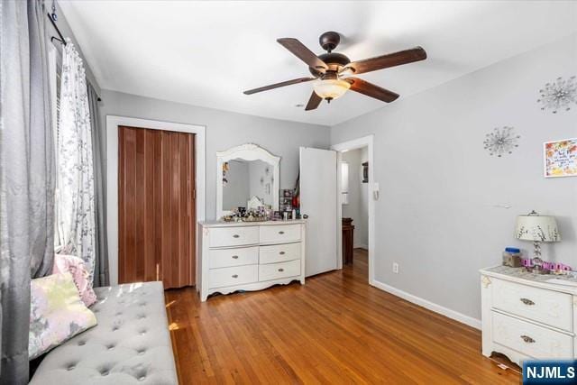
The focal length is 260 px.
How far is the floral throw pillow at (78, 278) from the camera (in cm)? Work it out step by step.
Endpoints: (54, 254), (96, 296)
Actual size ≈ 37.6 cm
Size in the image = √((96 - 54)² + (296 - 254)²) = 59 px
Distance = focal length × actual size / size in the image = 260 × 37.6 / 59 = 165.7 cm
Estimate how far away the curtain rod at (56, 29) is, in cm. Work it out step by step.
Endpoints: (47, 12), (64, 44)
Actual size ≈ 22.8 cm
Size in the image = √((64 - 47)² + (44 - 12)²) = 36 px
Distance = focal length × actual size / size in the image = 260 × 22.8 / 36 = 164.7 cm
